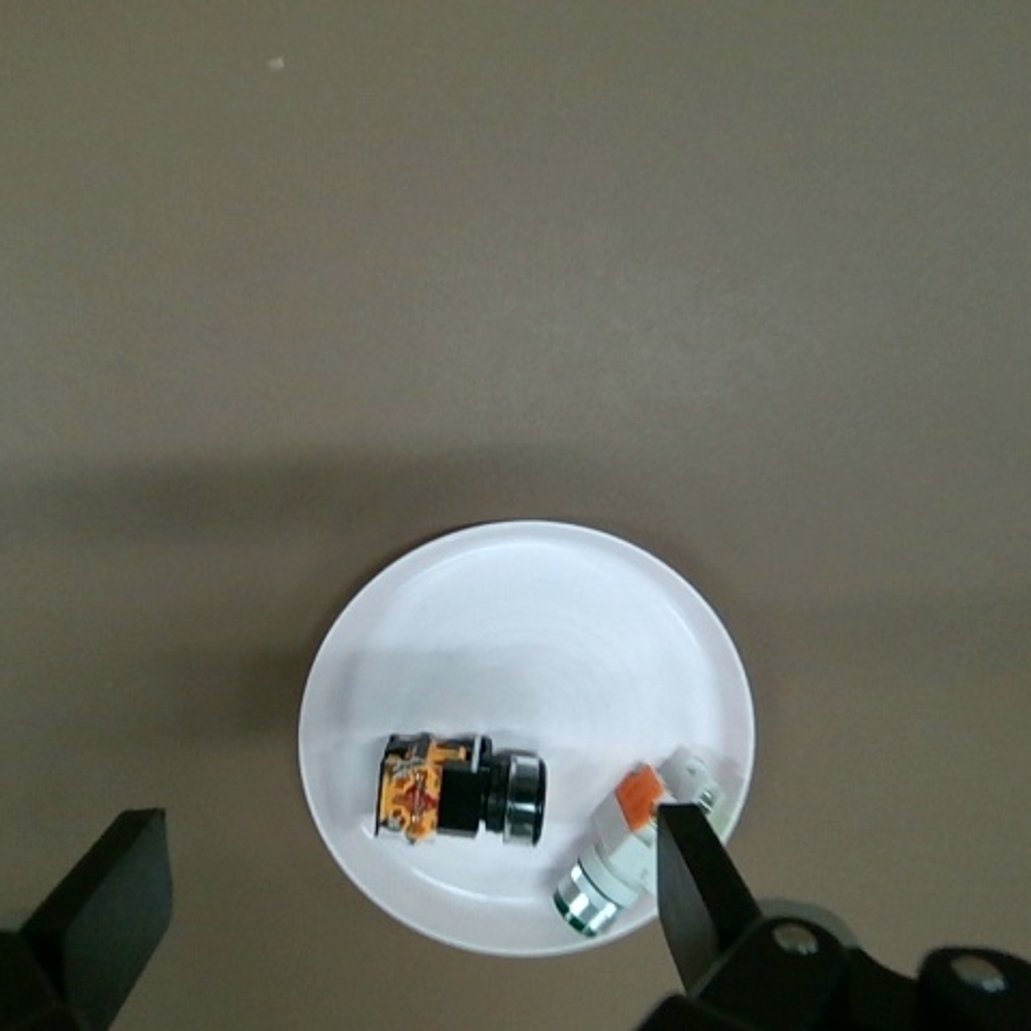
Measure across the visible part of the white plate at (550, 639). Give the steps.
True size: about 18.5 cm
Opposite edges: (374, 901), (671, 571)
Size in the image = sqrt((671 - 374)^2 + (901 - 571)^2) = 444 px
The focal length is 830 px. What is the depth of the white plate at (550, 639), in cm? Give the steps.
Distance = focal length * true size / size in the image = 830 * 18.5 / 444 = 34.6 cm
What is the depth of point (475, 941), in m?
0.349
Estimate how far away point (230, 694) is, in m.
0.353
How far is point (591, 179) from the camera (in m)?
0.327
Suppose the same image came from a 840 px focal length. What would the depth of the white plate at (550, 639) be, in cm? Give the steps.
Distance = focal length * true size / size in the image = 840 * 18.5 / 444 = 35.0 cm
